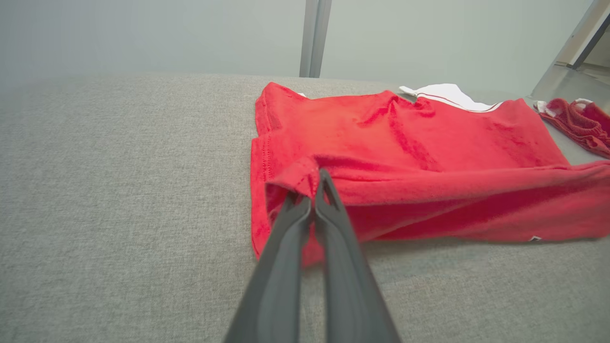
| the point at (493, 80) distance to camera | 92.2 cm |
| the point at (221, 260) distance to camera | 15.4 cm |
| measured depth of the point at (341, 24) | 68.4 cm |
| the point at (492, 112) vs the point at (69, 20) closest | the point at (492, 112) |
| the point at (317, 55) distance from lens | 72.9 cm |
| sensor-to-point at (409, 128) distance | 29.0 cm |
